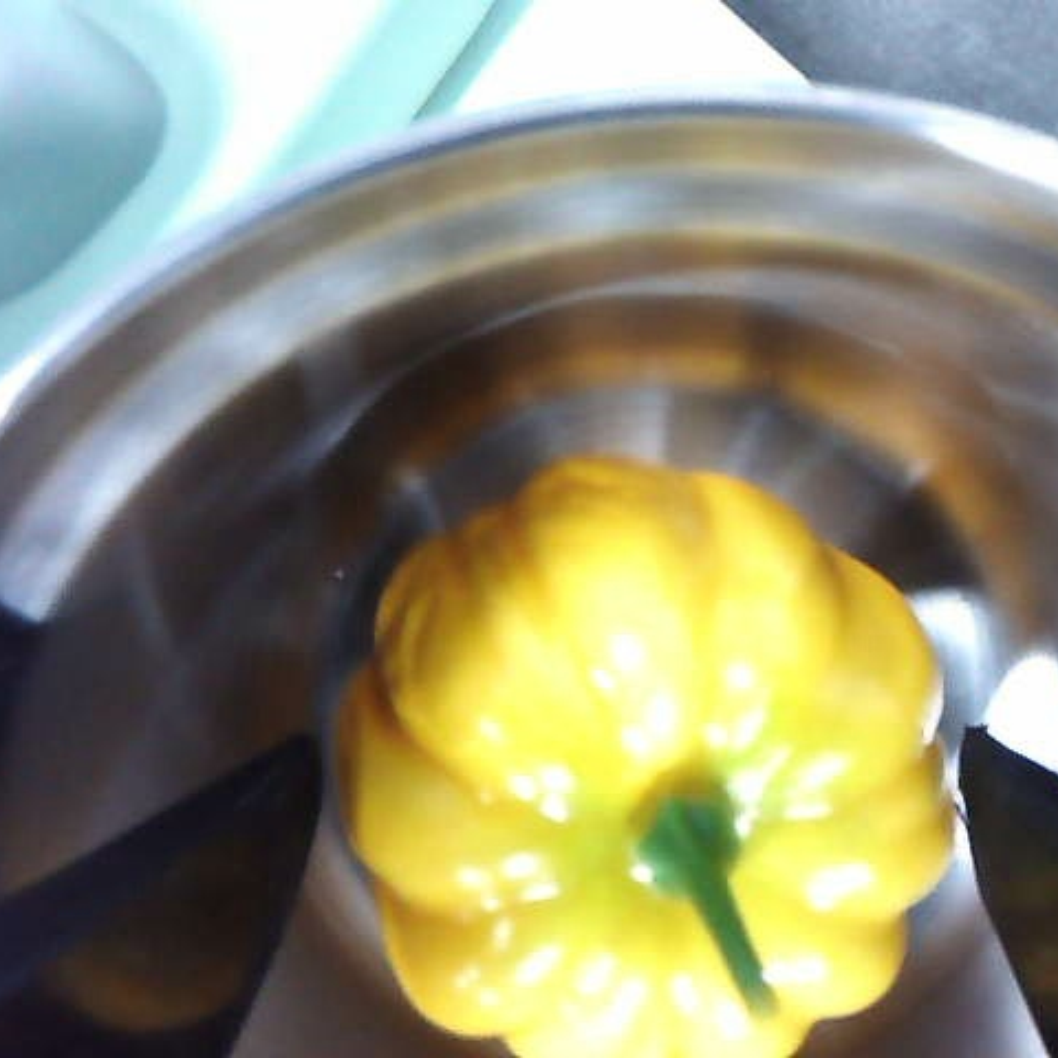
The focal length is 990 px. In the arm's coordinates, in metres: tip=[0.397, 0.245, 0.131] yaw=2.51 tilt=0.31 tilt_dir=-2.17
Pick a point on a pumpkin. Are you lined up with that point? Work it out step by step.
Pumpkin: pixel (649, 856)
Going straight down, the gripper lands at: (647, 764)
Offset right in the picture ≈ 0.001 m
Offset up in the picture ≈ -0.004 m
Picture right, in the arm's axes = (cos(yaw), sin(yaw)) = (cos(2.51), sin(2.51)) = (-0.807, 0.590)
Picture up, in the arm's axes = (-sin(yaw), cos(yaw)) = (-0.590, -0.807)
Move = offset right · picture right + offset up · picture up = 0.001 · (-0.807, 0.590) + (-0.004) · (-0.590, -0.807) = (0.002, 0.004) m
New position = tip + move = (0.397, 0.245) + (0.002, 0.004) = (0.399, 0.249) m
Length of the move = √(0.002² + 0.004²) = 0.004 m
Lined up (within 0.02 m)? 0.004 < 0.02, so yes
